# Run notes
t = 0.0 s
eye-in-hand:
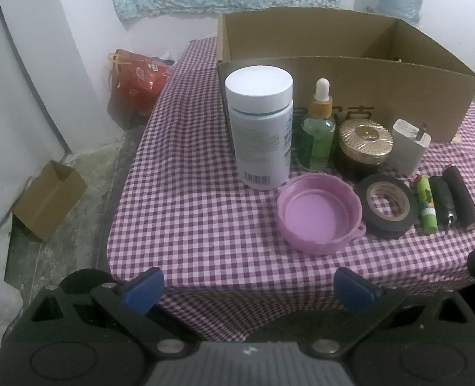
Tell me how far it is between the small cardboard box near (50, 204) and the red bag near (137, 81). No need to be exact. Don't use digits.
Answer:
Fifty-nine centimetres.
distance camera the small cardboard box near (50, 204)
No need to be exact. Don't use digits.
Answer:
Eighty-five centimetres.
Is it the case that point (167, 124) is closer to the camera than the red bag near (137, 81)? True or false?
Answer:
True.
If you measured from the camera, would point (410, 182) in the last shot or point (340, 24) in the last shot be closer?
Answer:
Point (410, 182) in the last shot.
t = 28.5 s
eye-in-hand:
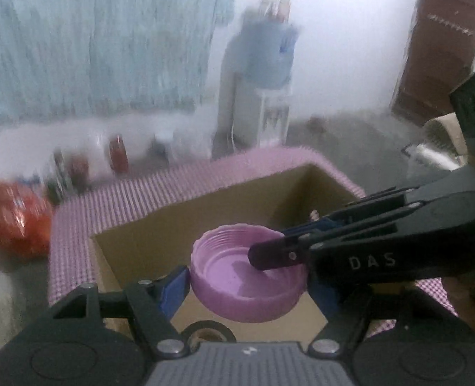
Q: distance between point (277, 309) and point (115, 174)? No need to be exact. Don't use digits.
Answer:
One hundred fifty-eight centimetres.
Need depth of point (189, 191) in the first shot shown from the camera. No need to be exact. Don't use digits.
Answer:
Twenty-six centimetres.
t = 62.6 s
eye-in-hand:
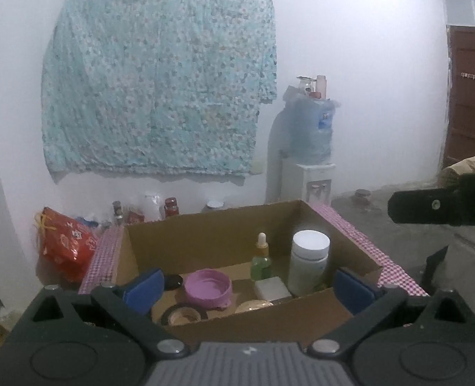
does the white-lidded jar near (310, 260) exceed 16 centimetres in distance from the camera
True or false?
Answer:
True.
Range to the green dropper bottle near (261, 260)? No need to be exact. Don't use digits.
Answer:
Thirty-eight centimetres.
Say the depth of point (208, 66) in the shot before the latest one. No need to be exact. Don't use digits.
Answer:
One hundred thirty-nine centimetres.
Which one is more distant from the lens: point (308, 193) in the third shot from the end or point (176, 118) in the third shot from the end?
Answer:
Point (176, 118) in the third shot from the end.
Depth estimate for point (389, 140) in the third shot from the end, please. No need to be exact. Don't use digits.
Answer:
Twenty-two centimetres.
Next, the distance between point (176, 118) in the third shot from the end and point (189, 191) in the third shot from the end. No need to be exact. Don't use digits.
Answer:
Thirteen centimetres.
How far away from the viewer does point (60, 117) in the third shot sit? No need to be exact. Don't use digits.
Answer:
One hundred nineteen centimetres.
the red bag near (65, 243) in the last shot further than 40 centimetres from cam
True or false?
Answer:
True.
